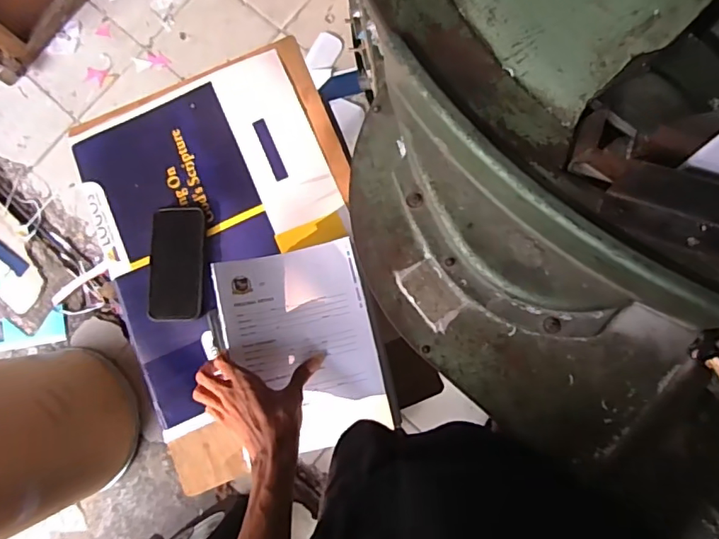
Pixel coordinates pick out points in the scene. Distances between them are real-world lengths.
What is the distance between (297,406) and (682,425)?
1.289ft

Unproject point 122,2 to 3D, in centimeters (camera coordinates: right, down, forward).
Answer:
(-75.9, -85.6, 166.9)

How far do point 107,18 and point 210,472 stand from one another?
1538 millimetres

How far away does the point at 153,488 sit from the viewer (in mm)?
1482

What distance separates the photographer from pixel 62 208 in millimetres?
1585

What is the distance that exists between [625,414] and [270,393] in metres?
0.370

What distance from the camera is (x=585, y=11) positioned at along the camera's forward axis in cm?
46.9

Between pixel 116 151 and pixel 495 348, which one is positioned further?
pixel 116 151

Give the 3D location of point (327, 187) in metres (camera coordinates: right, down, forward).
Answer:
(-0.050, -0.127, 0.802)

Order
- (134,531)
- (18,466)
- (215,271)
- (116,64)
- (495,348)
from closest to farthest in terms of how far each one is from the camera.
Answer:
(495,348) < (215,271) < (18,466) < (134,531) < (116,64)

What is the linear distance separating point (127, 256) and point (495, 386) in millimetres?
602

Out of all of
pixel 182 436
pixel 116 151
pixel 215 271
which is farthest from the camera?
pixel 116 151

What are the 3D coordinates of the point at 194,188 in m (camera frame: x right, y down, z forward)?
(-0.262, -0.128, 0.825)

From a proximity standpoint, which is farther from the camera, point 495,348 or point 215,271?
point 215,271

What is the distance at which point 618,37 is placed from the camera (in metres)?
0.461

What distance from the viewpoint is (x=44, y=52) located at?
1649 millimetres

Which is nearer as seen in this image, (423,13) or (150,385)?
(423,13)

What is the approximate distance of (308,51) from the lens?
60.84 inches

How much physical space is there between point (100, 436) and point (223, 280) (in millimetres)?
963

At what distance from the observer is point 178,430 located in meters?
0.766

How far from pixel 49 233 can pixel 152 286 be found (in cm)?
101.1

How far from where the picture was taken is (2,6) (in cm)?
150.9

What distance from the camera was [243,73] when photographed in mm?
838
